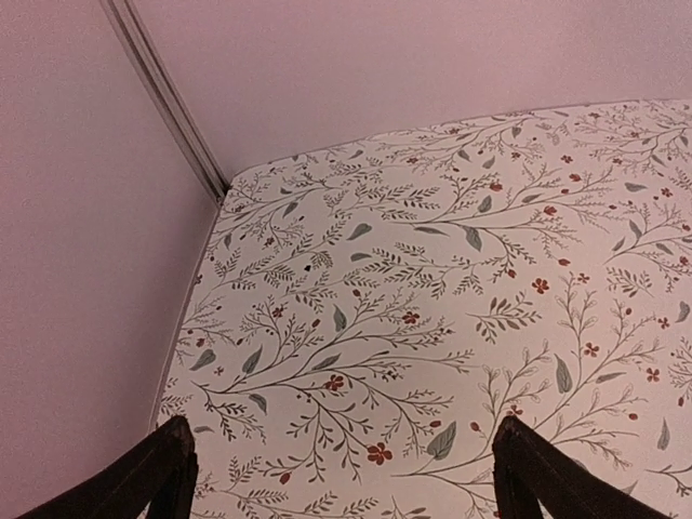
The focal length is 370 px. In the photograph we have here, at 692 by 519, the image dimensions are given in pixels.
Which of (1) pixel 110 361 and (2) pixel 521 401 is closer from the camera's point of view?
(2) pixel 521 401

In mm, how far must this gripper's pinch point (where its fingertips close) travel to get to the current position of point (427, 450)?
193

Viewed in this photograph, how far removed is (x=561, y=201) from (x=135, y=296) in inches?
20.22

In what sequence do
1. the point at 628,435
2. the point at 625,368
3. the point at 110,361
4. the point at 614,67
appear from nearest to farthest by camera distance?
the point at 628,435 < the point at 625,368 < the point at 110,361 < the point at 614,67

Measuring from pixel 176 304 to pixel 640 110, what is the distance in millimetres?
777

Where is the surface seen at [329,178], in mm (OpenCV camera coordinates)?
(-20, -107, 516)

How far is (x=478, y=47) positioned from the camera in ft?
1.45

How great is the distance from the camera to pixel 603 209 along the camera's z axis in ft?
1.12

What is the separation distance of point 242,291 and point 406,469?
10.47 inches

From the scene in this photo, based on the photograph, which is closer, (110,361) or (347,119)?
(110,361)

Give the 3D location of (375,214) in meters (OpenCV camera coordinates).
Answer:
(0.039, -0.047, 0.439)

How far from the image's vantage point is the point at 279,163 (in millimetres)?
587

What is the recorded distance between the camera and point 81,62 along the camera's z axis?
0.33m

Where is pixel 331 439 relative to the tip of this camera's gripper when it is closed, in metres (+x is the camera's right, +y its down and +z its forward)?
(-0.010, 0.098, 0.181)

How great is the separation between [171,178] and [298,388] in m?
0.38

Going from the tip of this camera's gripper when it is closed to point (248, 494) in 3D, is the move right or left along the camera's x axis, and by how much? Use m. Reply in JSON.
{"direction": "left", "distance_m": 0.079}

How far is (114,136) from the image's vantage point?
0.39 m

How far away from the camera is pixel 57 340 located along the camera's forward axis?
273 millimetres

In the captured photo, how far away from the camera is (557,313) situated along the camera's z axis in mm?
287

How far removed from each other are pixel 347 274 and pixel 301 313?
0.06 meters

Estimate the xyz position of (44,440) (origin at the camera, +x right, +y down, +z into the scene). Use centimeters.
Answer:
(-26.7, 16.7, 22.4)

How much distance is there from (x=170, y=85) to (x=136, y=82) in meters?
0.06

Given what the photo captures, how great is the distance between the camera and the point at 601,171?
1.244ft

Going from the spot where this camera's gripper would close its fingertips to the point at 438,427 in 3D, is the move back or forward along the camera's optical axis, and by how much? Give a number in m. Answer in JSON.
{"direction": "forward", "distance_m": 0.165}

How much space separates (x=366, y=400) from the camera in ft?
0.95

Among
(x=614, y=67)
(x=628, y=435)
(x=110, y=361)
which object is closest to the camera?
(x=628, y=435)

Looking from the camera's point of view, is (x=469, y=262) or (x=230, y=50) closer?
(x=469, y=262)
